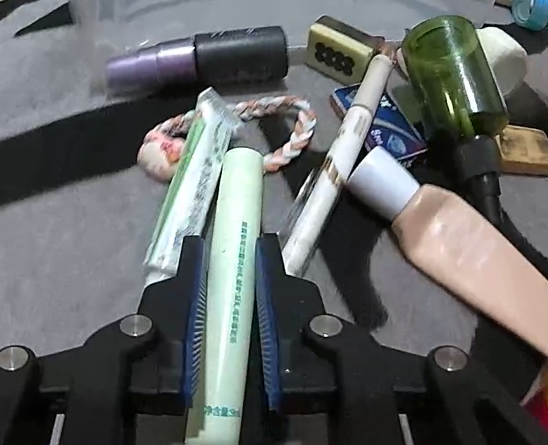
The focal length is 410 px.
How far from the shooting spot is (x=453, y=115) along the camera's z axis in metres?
0.151

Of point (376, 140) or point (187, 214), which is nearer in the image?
point (187, 214)

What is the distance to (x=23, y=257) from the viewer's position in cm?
13.2

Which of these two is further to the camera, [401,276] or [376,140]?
[376,140]

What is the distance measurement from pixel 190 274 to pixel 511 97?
21.5 centimetres

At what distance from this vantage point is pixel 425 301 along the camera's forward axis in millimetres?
141

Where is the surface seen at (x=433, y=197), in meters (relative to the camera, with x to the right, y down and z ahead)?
(0.060, -0.007, 0.145)

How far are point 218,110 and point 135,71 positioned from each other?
1.92 inches

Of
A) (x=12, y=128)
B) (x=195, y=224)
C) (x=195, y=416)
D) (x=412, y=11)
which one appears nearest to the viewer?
(x=195, y=416)

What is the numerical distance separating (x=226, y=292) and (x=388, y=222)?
75mm

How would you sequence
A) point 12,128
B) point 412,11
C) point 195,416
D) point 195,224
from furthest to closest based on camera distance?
point 412,11 → point 12,128 → point 195,224 → point 195,416

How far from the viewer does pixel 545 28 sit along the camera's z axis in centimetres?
26.8

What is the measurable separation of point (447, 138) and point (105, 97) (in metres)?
0.155

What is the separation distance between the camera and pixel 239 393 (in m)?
0.108

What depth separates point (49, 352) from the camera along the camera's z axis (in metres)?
0.118

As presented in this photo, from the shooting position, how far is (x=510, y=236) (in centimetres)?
15.9

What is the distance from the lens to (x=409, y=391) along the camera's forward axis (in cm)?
7.1

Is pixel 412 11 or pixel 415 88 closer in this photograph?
pixel 415 88

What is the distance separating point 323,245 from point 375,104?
68 millimetres

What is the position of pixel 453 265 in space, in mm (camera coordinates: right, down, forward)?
(66, 18, 140)

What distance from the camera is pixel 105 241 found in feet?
0.462

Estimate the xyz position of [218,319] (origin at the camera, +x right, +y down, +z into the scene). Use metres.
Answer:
(-0.015, 0.028, 0.113)
